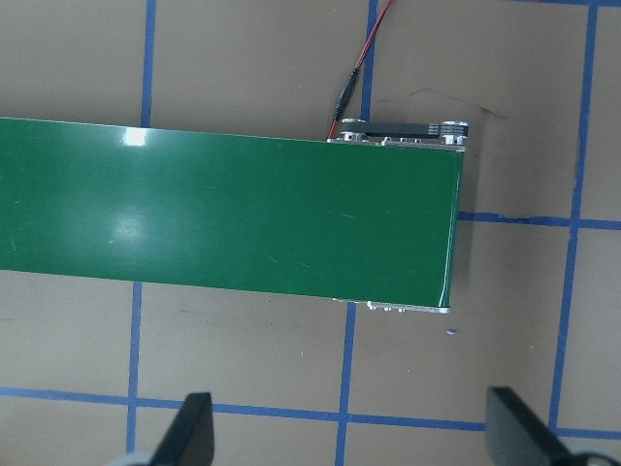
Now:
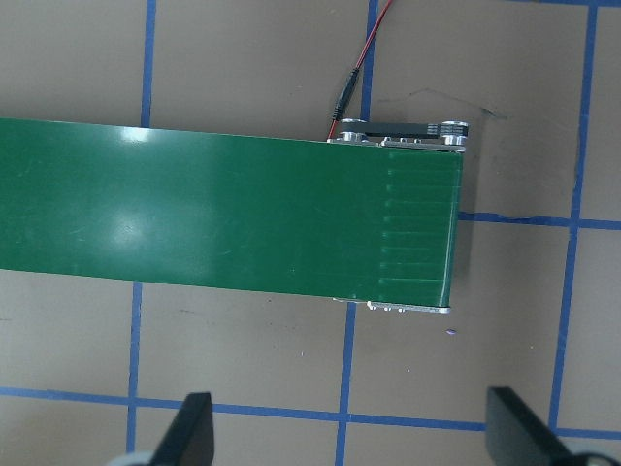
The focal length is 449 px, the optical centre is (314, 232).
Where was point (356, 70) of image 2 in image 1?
[356, 70]
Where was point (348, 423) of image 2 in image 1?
[348, 423]
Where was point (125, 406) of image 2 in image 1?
[125, 406]
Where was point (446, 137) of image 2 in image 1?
[447, 137]
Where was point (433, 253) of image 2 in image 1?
[433, 253]
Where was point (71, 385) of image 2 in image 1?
[70, 386]
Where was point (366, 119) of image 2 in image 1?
[366, 119]
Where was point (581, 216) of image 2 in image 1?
[581, 216]
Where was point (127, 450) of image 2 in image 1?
[127, 450]
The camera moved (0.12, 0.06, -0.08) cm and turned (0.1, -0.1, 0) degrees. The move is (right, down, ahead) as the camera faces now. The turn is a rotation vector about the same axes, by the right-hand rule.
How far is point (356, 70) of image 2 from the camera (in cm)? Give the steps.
Same point in image 1: (356, 70)
Lens distortion: small
With the camera's turn undone = (356, 70) rotated by (-0.1, 0.1, 0) degrees = (357, 71)
Shift in x = 357 − 356 = 1 px, too small to triangulate
Depth ≈ 48.6 cm
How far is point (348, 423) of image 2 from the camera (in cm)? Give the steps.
Same point in image 1: (348, 423)
Lens distortion: small
With the camera's turn undone = (348, 423) rotated by (-0.1, 0.1, 0) degrees = (349, 424)
Shift in x = 349 − 348 = 1 px, too small to triangulate
Depth ≈ 52.0 cm
